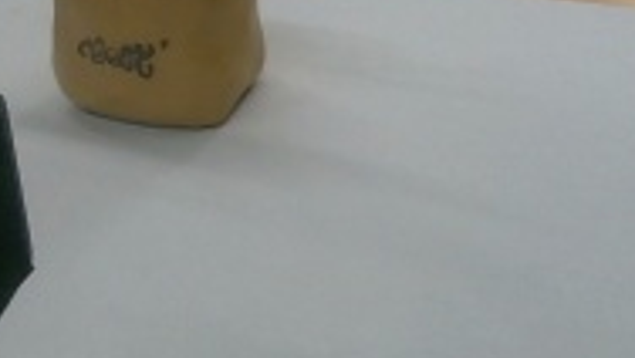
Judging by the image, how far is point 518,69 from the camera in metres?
0.33

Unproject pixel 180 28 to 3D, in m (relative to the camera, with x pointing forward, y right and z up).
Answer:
(0.267, -0.050, 0.055)

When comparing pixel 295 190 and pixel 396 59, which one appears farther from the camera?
pixel 396 59

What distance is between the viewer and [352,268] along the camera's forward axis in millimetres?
224

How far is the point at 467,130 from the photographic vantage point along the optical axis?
0.29 meters

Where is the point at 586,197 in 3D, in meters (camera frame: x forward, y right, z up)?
(0.248, 0.092, -0.006)

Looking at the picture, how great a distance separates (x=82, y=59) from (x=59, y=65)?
17 mm

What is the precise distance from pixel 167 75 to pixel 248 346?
0.395 feet

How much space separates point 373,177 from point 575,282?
0.262 feet

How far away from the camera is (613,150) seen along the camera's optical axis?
0.27 m

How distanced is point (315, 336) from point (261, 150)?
0.319 ft

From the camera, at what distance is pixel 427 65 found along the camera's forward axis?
334 millimetres

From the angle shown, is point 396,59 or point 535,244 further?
point 396,59

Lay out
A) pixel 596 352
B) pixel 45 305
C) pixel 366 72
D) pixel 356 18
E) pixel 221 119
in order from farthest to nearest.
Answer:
pixel 356 18, pixel 366 72, pixel 221 119, pixel 45 305, pixel 596 352

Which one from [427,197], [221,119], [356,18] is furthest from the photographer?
[356,18]

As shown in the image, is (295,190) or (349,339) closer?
(349,339)

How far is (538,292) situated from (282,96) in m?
0.15

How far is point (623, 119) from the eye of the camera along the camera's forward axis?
11.38 inches

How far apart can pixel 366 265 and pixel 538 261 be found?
0.05 meters

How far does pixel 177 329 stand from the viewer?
0.21 m

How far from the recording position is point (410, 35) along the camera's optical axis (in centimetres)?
36.2

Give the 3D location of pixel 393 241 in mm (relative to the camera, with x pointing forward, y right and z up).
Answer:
(233, 24, -19)

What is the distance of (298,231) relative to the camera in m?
0.24
